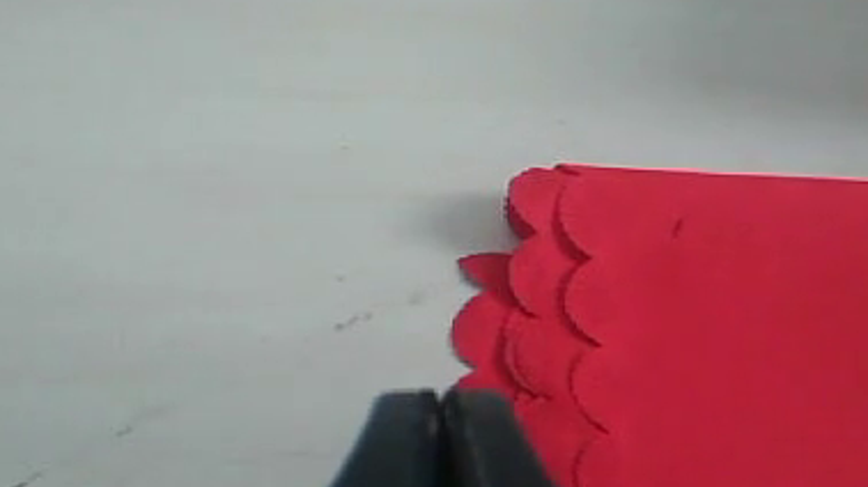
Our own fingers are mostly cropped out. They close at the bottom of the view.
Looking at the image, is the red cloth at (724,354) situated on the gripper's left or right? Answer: I'd say right.
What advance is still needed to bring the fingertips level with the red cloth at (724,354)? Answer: 8.4 in or so.
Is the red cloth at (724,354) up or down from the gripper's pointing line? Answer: Go down.
